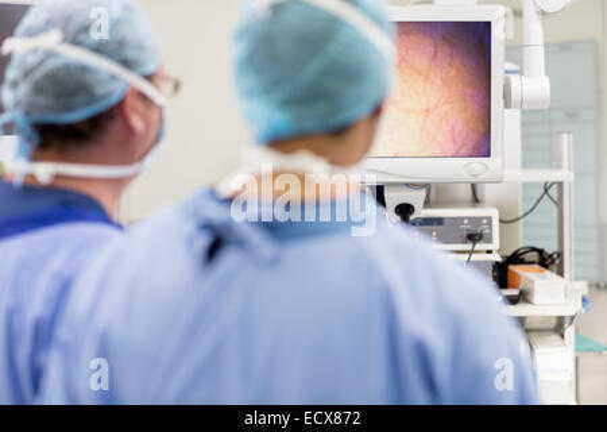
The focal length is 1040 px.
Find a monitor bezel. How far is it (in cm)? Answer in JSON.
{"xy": [497, 108], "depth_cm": 196.8}
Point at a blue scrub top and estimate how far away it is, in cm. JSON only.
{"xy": [281, 319], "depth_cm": 122.9}
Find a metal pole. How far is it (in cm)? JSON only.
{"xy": [565, 207], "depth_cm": 219.4}
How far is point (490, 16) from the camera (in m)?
1.943
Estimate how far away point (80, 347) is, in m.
1.315
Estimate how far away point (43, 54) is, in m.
1.439
